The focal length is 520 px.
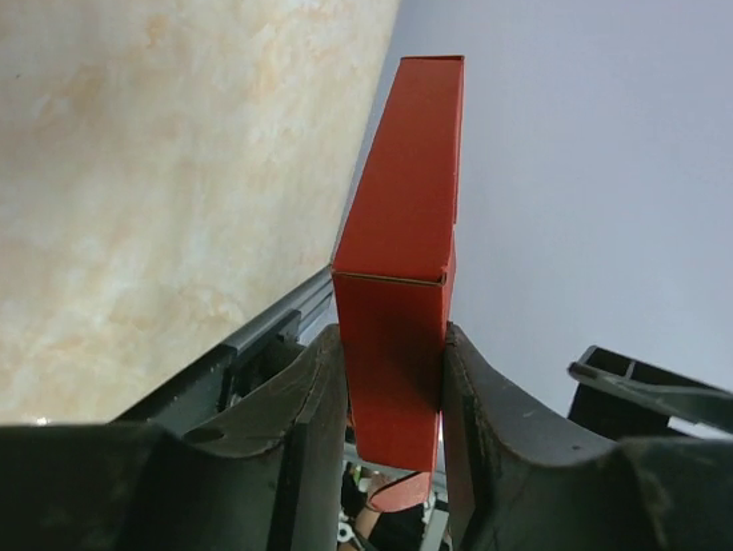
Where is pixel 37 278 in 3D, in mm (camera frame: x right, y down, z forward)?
(-130, 1, 210)

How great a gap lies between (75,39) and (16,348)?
121 millimetres

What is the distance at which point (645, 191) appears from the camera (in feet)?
2.357

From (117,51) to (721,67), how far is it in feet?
2.505

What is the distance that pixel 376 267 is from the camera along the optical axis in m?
0.111

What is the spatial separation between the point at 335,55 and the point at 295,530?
483 millimetres

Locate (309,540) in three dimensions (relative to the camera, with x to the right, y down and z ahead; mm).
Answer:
(-8, 39, 76)

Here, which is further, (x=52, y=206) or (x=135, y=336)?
(x=135, y=336)

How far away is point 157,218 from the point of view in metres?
0.281

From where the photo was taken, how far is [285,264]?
0.554m

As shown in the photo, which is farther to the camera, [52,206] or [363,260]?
[52,206]

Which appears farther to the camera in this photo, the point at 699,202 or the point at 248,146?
the point at 699,202

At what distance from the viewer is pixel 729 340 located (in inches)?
28.99

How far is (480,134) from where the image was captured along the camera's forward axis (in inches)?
29.65

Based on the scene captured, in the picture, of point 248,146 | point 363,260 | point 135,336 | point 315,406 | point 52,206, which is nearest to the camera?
point 315,406

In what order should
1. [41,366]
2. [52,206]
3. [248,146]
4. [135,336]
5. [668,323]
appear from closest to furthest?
[52,206] → [41,366] → [135,336] → [248,146] → [668,323]

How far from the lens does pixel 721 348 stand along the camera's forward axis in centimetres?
74.2

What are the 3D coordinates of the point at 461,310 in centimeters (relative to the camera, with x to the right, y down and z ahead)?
(14.9, 5.4, 80.8)

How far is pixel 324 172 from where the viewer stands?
58.2 centimetres

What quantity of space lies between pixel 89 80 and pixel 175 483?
0.679 feet

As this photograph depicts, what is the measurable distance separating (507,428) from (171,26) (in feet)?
0.785

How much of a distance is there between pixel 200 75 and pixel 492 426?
25.9cm

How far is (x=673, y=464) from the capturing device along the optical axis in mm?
32
